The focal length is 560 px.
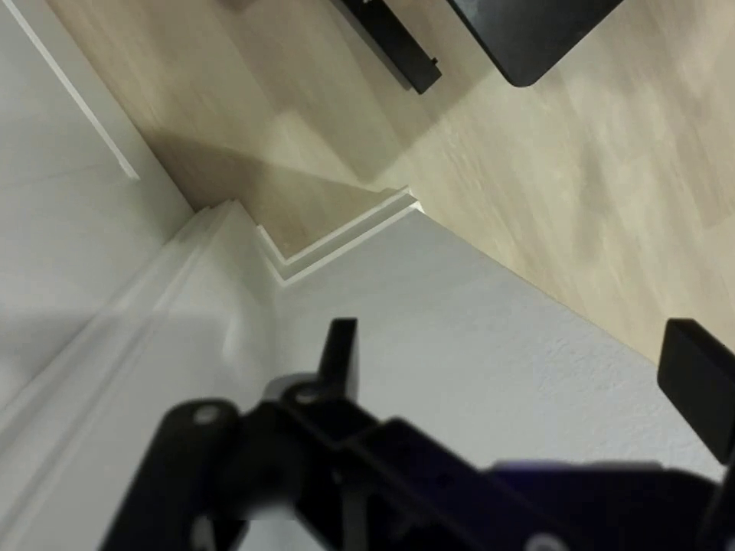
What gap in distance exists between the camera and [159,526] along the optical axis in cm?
8.2

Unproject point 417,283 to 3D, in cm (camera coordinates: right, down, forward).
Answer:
(8.1, 1.3, 90.2)

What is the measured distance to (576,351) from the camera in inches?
21.06

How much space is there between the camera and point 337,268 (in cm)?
121.9

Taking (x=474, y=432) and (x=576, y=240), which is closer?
(x=474, y=432)

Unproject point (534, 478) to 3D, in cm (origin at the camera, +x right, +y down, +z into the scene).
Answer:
(2.8, 3.4, 9.2)

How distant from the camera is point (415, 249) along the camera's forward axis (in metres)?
1.075

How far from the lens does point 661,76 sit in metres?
1.522

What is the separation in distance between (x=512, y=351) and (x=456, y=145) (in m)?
0.963

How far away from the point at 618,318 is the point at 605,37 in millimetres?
825

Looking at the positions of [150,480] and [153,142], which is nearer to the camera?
[150,480]

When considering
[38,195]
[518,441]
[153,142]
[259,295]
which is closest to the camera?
[518,441]

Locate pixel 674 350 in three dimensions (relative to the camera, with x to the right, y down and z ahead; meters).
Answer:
(0.084, 0.020, 0.148)

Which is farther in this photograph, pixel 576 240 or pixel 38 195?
pixel 576 240

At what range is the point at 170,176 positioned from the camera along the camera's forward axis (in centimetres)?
134.3

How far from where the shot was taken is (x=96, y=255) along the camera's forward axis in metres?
0.752

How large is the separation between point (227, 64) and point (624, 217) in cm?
116.4

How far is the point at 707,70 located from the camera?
5.067 feet

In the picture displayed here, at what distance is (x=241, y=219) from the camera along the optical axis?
127.4 centimetres

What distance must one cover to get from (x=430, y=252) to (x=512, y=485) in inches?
36.86

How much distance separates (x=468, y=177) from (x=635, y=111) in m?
0.521

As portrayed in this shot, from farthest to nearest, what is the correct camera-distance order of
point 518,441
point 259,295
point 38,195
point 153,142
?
1. point 153,142
2. point 259,295
3. point 38,195
4. point 518,441

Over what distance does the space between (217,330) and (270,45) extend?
33.17 inches
